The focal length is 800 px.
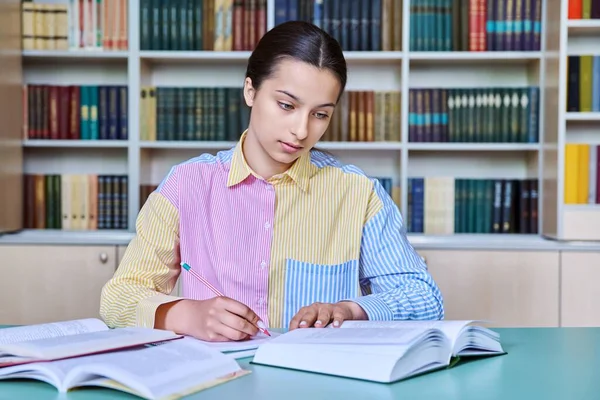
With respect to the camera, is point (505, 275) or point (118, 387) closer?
point (118, 387)

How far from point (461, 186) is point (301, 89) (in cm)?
175

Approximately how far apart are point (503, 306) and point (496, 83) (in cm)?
97

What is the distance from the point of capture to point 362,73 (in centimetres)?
335

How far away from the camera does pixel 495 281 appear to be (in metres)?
2.96

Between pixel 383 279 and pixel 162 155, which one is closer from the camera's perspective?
pixel 383 279

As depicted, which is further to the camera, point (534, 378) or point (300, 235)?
point (300, 235)

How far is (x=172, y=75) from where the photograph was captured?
3381 millimetres

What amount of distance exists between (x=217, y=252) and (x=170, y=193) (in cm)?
16

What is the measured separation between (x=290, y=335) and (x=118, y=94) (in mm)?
2251

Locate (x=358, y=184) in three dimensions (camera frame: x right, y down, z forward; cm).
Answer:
(13, -3, 176)

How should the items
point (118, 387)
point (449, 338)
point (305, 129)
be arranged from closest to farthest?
point (118, 387)
point (449, 338)
point (305, 129)

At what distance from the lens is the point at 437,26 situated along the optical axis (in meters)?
3.14

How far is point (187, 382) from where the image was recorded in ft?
3.06

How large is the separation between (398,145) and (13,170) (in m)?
1.51

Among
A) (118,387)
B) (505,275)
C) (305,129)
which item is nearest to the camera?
(118,387)

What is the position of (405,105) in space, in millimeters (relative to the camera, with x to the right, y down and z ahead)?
(413, -370, 3135)

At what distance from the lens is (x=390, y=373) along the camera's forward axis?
3.21 ft

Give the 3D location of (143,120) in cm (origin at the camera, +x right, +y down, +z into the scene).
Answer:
(-62, -32, 320)

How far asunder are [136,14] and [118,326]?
6.24ft

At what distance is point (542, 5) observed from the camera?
313cm

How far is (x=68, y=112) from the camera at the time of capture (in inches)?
126

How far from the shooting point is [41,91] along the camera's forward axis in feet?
10.5
